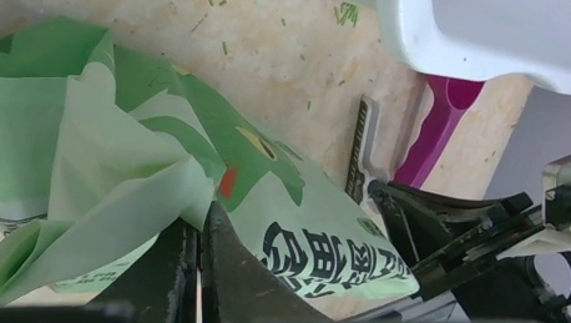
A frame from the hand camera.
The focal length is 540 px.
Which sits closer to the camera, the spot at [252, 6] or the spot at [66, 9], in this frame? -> spot at [66, 9]
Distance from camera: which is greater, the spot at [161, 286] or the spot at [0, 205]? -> spot at [0, 205]
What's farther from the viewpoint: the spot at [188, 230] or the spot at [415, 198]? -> spot at [415, 198]
